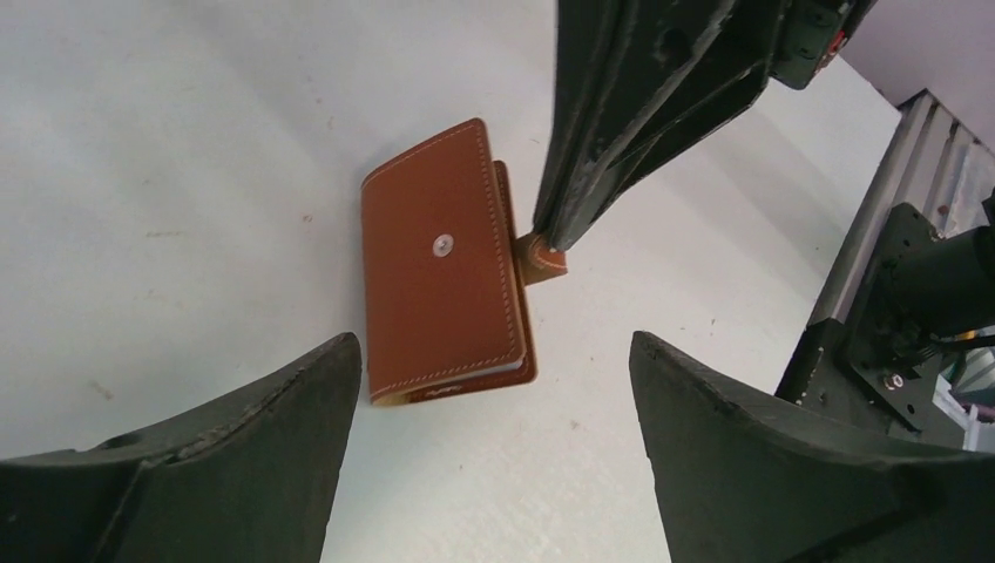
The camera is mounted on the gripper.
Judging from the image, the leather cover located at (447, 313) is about 11 cm long.
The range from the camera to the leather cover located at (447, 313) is 19 cm.
